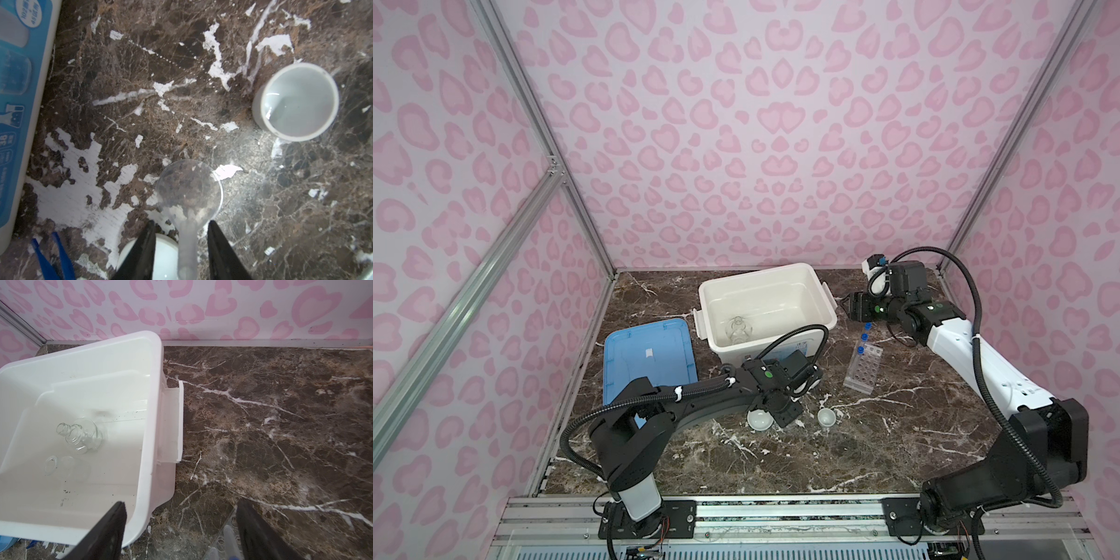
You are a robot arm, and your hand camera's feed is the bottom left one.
**Question:** Looking at this frame, should the TCP go left to align with the bin @ <154, 376>? Return a boolean.
**Answer:** true

**Question:** From what the wrist cam shows, up or down to be dead-on the bin @ <154, 376>?
**Answer:** up

**Question:** How much farther forward along the tool axis is the bin @ <154, 376> than the fingertips?
**Answer:** 12.5 centimeters

